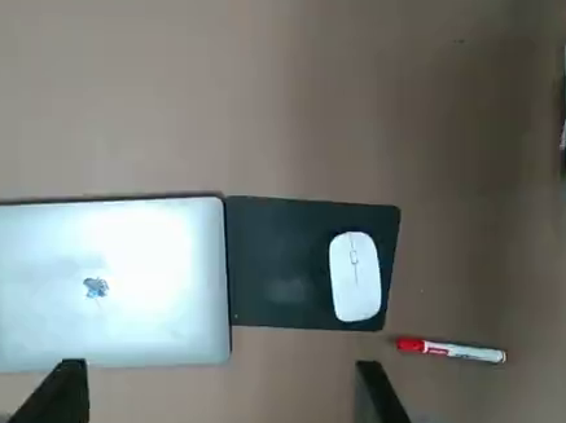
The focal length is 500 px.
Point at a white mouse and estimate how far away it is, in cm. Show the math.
Pixel: (354, 254)
Edge pixels: (350, 231), (360, 320)
Size in the image = sqrt((360 - 350)**2 + (320 - 231)**2) = 90 px
Actual size ~ 11.1 cm
Distance = focal length * actual size / size in the image = 500 * 11.1 / 90 = 61.7 cm
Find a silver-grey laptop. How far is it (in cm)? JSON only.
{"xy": [102, 282], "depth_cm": 59.5}
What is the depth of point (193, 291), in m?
0.60
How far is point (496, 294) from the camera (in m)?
0.62
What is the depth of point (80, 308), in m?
0.60
